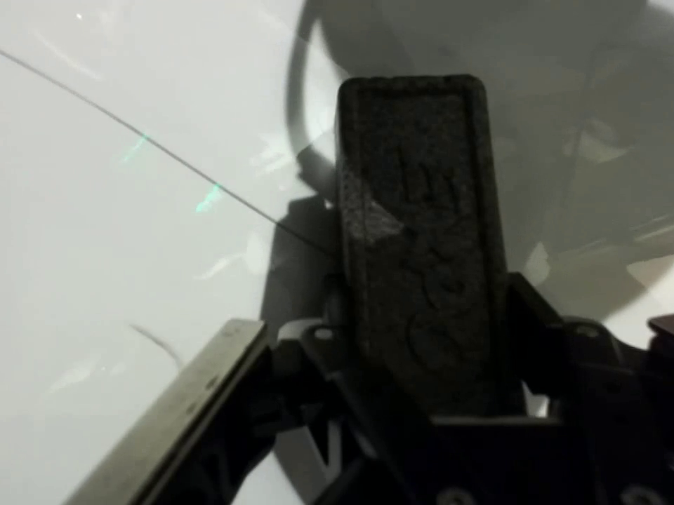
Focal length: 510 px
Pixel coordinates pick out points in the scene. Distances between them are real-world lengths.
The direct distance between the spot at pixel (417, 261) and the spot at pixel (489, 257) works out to 2.1 cm.
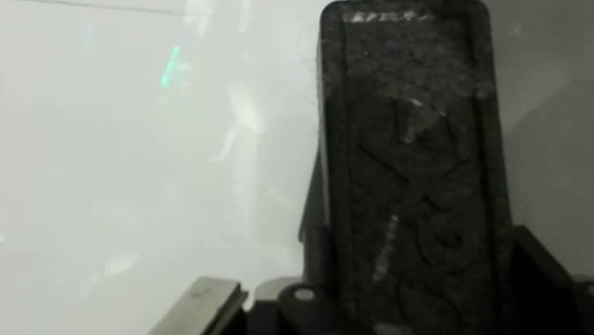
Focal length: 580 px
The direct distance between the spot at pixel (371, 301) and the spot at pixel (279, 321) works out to 3.3 cm.
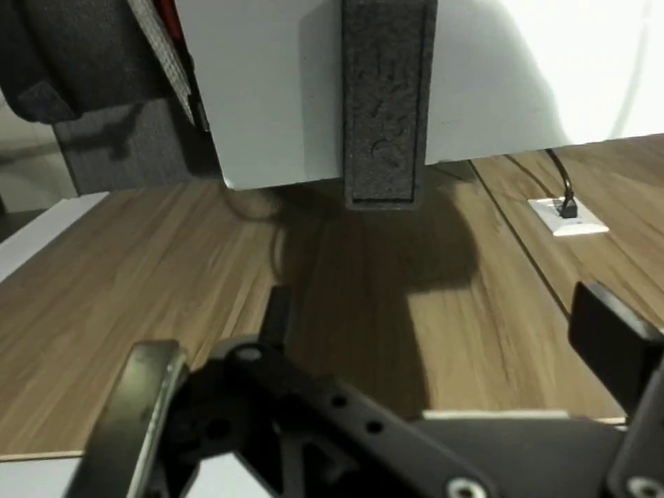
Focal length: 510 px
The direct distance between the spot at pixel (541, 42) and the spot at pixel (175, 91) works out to 24.2 cm.
